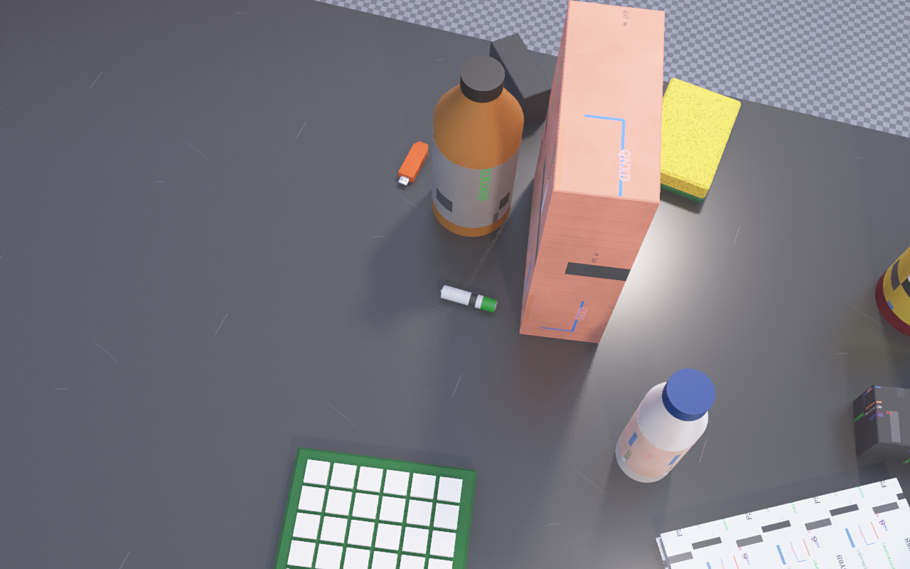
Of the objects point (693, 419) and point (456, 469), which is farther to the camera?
point (456, 469)

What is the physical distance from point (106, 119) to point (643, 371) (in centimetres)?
49.9

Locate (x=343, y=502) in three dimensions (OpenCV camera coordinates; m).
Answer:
(-0.078, 0.152, 0.670)

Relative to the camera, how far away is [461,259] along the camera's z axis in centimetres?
77.6

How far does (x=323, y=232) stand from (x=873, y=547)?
0.473 m

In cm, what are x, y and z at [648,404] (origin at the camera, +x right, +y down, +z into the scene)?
(12.5, 7.7, 61.9)

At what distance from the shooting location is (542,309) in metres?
0.703

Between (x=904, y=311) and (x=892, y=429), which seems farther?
(x=904, y=311)

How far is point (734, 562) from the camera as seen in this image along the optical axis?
26.07 inches

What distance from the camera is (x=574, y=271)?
0.645 meters

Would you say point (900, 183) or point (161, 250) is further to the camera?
point (900, 183)

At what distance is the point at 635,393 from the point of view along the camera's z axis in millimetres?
731

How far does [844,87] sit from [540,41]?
22.82 inches

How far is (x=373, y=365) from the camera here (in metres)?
0.734

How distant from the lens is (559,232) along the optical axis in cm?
60.1

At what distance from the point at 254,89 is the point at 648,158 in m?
0.412

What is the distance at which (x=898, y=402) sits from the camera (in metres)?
0.692
